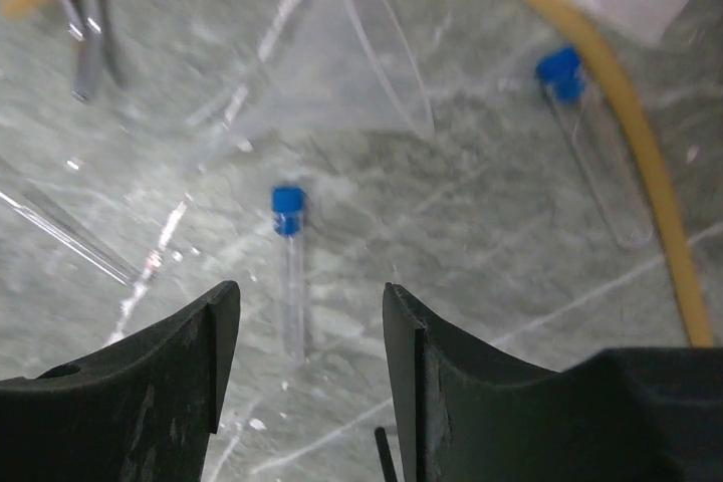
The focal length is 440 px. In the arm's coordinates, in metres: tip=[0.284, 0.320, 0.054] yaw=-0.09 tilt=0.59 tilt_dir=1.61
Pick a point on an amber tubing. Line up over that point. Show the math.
Amber tubing: pixel (595, 60)
Spot straight below the gripper: (323, 253)
Offset right in the image ≈ 0.101 m
Offset up in the image ≈ 0.077 m
Image right, in the arm's axes = (cos(yaw), sin(yaw)) = (cos(-0.09), sin(-0.09)) = (0.996, -0.090)
Image up, in the arm's axes = (-sin(yaw), cos(yaw)) = (0.090, 0.996)
Move = offset right * image right + offset up * image up = 0.101 * (0.996, -0.090) + 0.077 * (0.090, 0.996) = (0.108, 0.068) m
Goal = tip + move = (0.284, 0.320) + (0.108, 0.068) = (0.392, 0.388) m
Distance to move = sqrt(0.108^2 + 0.068^2) = 0.128 m
Lined up before the move (within 0.02 m)? 0.128 >= 0.02, so no
